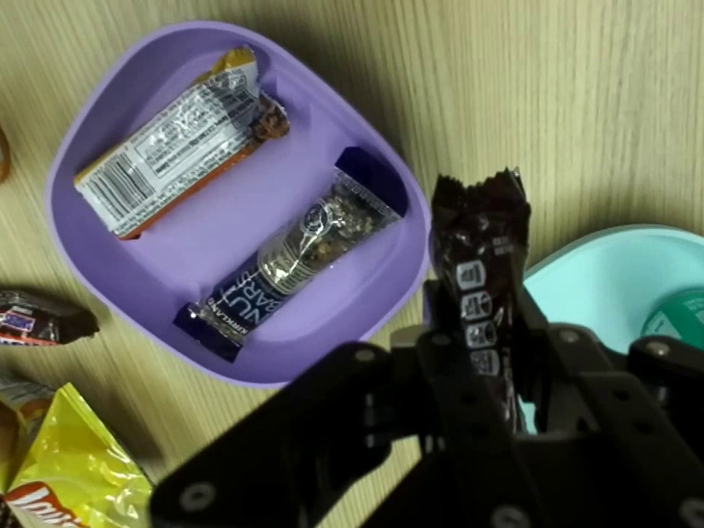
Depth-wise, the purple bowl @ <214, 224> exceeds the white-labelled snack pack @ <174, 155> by 0.048 metres.
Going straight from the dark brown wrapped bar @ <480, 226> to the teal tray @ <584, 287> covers 0.186 metres.
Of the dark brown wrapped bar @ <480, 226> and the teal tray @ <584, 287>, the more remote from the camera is the teal tray.
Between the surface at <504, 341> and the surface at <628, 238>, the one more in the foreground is the surface at <504, 341>.
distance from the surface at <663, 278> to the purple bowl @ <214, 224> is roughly 0.256 metres
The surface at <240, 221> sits 0.311 metres from the camera.
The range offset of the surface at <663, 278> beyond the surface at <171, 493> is 0.207 metres.
